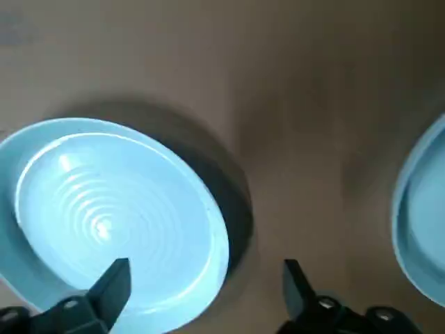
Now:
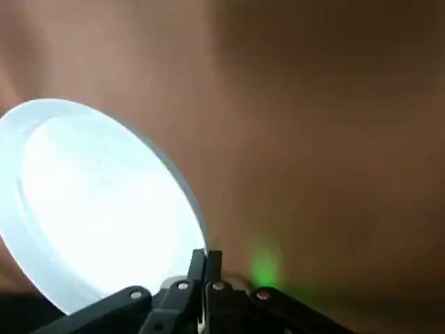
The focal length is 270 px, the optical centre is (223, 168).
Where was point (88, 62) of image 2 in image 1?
out of view
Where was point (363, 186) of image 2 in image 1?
out of view
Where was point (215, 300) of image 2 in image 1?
on the gripper
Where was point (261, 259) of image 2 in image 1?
out of view
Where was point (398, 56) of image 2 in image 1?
[298, 251]
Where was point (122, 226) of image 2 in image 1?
out of view
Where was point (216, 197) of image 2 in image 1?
out of view
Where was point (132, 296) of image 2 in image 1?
on the gripper
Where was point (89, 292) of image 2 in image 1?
out of view
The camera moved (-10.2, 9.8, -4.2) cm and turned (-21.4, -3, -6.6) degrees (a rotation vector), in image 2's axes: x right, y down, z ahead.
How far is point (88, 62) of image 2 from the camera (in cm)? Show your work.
Match in image 1: out of view, so can't triangulate
Estimated depth ≈ 31.1 cm
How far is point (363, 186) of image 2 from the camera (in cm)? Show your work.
Match in image 1: out of view, so can't triangulate
Estimated depth ≈ 36.4 cm
